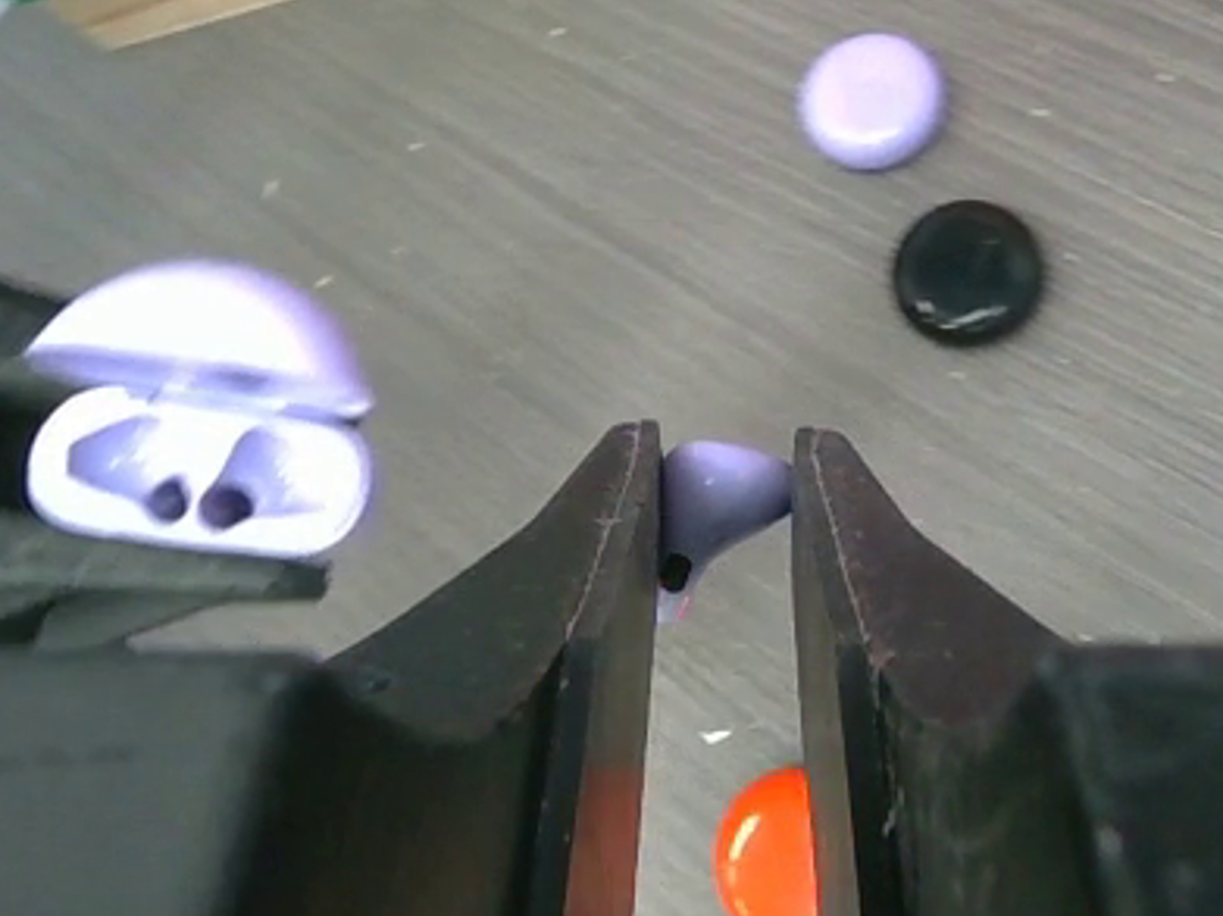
Input: gripper aperture needed for the charging case at (208, 436)? Round it.
Output: Around 2 in, I'd say.
Input: Estimate the black puck at (964, 264)'s real width, not how big it looks in the image. Round it.
Output: About 2 in across.
Input: Find the depth of the black puck at (964, 264). Round it.
Output: Depth: 15 in.
Input: Q: distance between the black puck at (964, 264) and the charging case at (208, 436)? Round it.
Output: Roughly 10 in.
